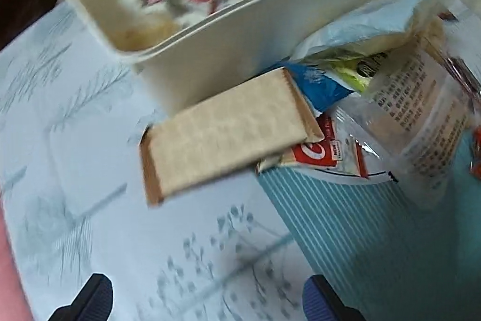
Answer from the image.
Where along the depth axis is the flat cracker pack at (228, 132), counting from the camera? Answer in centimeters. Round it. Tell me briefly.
The camera sees the flat cracker pack at (228, 132) at a depth of 19 cm.
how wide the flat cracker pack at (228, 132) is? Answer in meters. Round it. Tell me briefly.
The real width of the flat cracker pack at (228, 132) is roughly 0.06 m.
